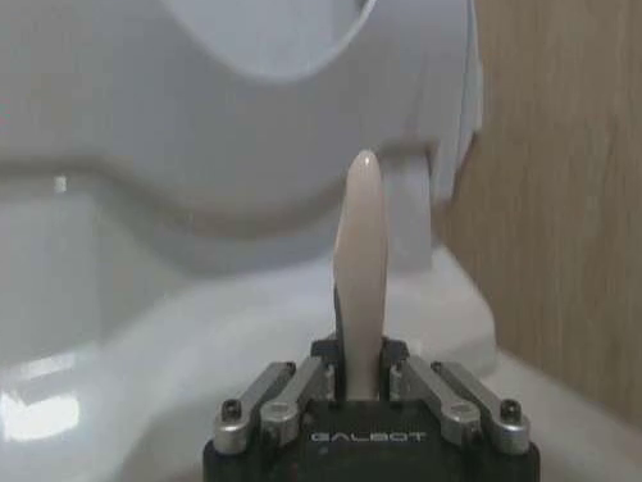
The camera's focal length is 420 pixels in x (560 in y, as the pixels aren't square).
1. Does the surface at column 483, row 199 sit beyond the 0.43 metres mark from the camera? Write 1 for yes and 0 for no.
1
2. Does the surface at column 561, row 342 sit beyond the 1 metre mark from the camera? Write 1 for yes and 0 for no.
0
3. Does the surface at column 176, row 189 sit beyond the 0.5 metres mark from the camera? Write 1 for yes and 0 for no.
0
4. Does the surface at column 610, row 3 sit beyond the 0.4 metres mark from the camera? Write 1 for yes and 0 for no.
1
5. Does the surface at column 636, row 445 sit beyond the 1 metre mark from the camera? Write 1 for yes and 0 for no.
0
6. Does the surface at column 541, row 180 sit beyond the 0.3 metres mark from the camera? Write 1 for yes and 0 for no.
1
